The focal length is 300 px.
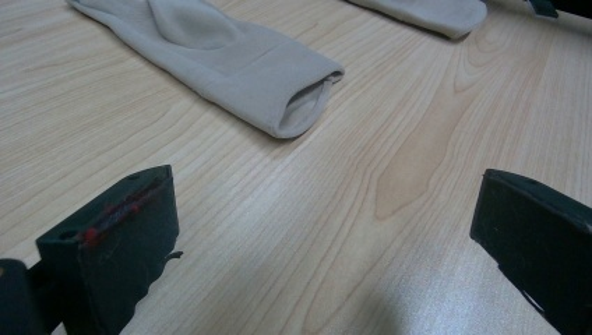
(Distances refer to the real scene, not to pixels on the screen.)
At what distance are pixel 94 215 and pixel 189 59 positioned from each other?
17.6cm

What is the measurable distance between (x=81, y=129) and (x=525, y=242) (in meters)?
0.20

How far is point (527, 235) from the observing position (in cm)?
7.1

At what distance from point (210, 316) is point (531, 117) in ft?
0.73

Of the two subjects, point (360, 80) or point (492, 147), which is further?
point (360, 80)

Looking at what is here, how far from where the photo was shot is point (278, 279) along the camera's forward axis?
117 mm

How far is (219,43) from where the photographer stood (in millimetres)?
227

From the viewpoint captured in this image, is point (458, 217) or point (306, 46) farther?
point (306, 46)

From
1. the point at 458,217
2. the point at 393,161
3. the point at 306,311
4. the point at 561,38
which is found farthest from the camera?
the point at 561,38

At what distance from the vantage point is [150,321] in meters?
0.10

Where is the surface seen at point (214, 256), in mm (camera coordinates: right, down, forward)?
(-33, 35, 121)

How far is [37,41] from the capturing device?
21.5cm

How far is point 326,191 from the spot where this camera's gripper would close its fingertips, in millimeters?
33

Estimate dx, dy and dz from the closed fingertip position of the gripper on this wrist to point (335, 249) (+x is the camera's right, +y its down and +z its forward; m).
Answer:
(0.007, 0.027, 0.013)

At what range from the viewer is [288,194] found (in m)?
0.14

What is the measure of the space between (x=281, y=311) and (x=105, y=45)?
0.728ft

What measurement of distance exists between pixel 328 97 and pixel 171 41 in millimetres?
128

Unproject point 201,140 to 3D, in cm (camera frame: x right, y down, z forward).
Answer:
(-5.0, -1.5, 16.2)

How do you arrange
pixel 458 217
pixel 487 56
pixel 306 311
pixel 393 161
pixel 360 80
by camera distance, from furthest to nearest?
pixel 487 56, pixel 360 80, pixel 393 161, pixel 458 217, pixel 306 311

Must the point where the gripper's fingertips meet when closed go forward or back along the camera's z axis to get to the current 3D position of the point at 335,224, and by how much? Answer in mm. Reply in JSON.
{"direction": "forward", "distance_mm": 21}

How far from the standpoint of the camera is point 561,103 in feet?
0.69

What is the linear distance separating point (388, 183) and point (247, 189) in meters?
0.07

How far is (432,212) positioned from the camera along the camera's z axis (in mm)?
142

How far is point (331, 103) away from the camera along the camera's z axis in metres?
0.19

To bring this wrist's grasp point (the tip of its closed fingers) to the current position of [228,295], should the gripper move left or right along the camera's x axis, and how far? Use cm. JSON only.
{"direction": "left", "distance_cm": 3.5}

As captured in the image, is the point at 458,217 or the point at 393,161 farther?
the point at 393,161

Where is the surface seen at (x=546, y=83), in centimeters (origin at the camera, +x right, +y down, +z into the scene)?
(19.0, -6.4, 22.8)
